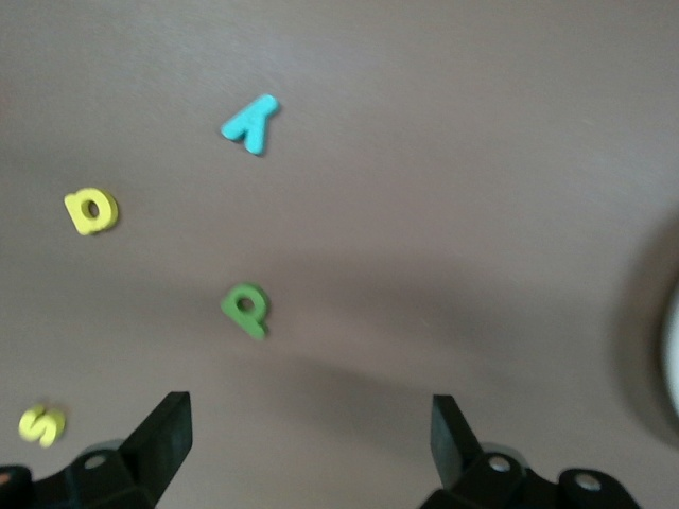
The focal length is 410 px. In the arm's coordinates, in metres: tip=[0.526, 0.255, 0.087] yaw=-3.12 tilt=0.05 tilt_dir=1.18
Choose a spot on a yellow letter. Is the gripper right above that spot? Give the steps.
Yellow letter: at (79, 202)
Going straight down, the gripper lands at: (326, 326)
Gap right in the picture ≈ -0.143 m
Gap up in the picture ≈ 0.080 m
Picture right, in the arm's axes = (cos(yaw), sin(yaw)) = (cos(-3.12), sin(-3.12)) = (-1.000, -0.022)
Picture up, in the arm's axes = (-sin(yaw), cos(yaw)) = (0.022, -1.000)
Move = gap right · picture right + gap up · picture up = -0.143 · (-1.000, -0.022) + 0.080 · (0.022, -1.000) = (0.145, -0.077) m
New position = tip + move = (0.526, 0.255) + (0.145, -0.077) = (0.671, 0.178) m
Distance to move = √(0.145² + (-0.077)²) = 0.164 m
Lined up (within 0.02 m)? 0.164 ≥ 0.02, so no
